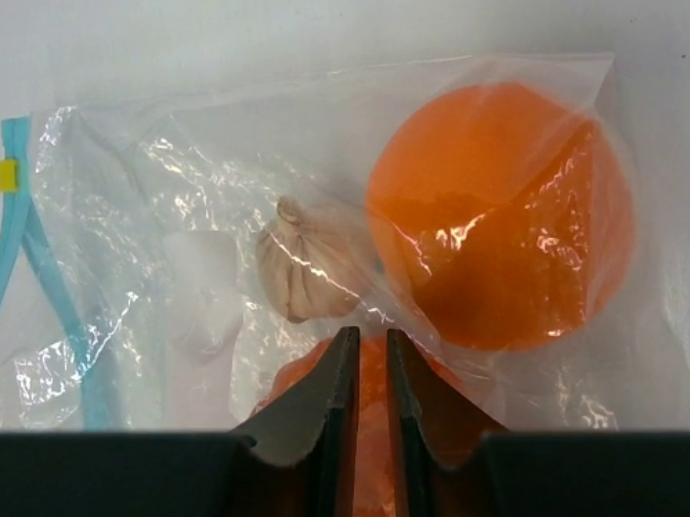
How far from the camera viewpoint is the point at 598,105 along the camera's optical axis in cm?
17.8

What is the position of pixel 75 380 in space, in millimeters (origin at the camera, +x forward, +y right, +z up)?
(287, -140, -64)

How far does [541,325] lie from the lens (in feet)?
0.43

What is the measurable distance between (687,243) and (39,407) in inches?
12.58

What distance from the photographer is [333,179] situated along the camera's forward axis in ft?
0.72

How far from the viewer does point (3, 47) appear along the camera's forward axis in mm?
299

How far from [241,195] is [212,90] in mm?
52

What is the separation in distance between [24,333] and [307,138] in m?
0.20

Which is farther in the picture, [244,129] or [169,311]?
[169,311]

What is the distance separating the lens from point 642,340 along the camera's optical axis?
176 millimetres

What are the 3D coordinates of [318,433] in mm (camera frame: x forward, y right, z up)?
(78, -4, -25)

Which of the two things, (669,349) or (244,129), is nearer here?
(669,349)

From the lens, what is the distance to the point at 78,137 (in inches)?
10.71

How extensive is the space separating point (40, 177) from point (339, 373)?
241 millimetres

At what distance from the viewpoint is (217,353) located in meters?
0.25

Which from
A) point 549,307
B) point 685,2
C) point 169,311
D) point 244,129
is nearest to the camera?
point 549,307

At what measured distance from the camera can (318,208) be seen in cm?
20.0

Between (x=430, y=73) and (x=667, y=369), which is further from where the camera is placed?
(x=430, y=73)

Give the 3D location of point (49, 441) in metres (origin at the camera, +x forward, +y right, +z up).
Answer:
(0.035, -0.019, -0.012)

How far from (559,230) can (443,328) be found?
3.8 cm

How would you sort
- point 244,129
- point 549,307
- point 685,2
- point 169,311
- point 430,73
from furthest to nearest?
point 169,311, point 244,129, point 430,73, point 685,2, point 549,307

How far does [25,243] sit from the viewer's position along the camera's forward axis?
294 millimetres
